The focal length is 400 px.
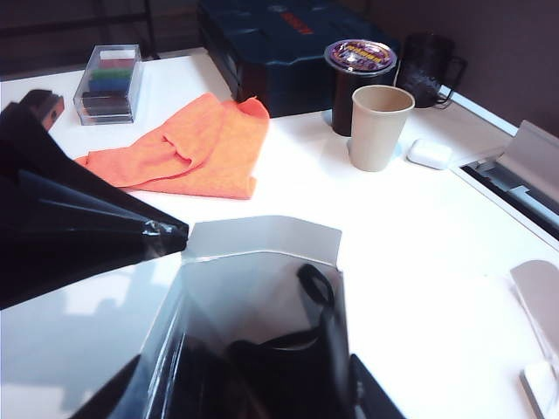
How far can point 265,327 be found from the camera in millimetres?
213

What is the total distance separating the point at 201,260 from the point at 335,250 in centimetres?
6.2

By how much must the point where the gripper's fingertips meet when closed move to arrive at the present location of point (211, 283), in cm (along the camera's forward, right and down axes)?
(9.6, -2.6, -0.1)

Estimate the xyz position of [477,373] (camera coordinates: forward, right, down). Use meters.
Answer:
(0.327, 0.158, 0.135)

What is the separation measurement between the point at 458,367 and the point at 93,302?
12.69 inches

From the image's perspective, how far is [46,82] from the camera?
2.195ft

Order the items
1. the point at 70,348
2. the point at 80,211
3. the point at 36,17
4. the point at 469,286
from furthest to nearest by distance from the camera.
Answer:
the point at 36,17 → the point at 469,286 → the point at 70,348 → the point at 80,211

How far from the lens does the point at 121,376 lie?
0.278ft

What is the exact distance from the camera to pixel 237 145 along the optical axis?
0.551 meters

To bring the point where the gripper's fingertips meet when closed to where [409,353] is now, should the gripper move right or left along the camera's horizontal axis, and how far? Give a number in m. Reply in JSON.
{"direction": "right", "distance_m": 0.114}

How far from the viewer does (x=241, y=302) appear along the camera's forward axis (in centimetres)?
20.3

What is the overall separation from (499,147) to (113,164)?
0.535m

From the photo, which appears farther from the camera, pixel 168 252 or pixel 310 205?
pixel 310 205

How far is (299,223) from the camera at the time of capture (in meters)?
0.177

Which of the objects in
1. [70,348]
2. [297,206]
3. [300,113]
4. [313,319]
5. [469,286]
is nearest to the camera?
[313,319]

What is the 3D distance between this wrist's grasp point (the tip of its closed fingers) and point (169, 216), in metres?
0.087

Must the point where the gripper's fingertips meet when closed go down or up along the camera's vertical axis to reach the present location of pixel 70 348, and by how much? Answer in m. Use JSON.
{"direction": "down", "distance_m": 0.078}

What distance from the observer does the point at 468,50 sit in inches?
24.52

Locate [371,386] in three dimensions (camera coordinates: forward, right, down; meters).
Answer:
(0.085, 0.019, 0.038)

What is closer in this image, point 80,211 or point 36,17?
point 80,211

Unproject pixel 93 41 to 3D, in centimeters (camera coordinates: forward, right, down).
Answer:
(216.4, -103.8, -90.5)

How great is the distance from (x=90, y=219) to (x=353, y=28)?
0.653 m

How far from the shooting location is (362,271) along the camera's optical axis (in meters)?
0.402

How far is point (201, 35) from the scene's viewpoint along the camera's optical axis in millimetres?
797

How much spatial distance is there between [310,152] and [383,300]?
25.4cm

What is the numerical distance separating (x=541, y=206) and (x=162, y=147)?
18.92 inches

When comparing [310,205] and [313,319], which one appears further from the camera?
[310,205]
